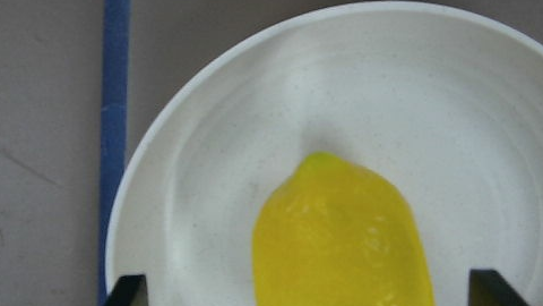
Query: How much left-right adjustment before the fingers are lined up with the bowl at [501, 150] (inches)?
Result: right 3.1 inches
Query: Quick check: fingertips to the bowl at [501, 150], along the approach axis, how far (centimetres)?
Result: 4.8 centimetres
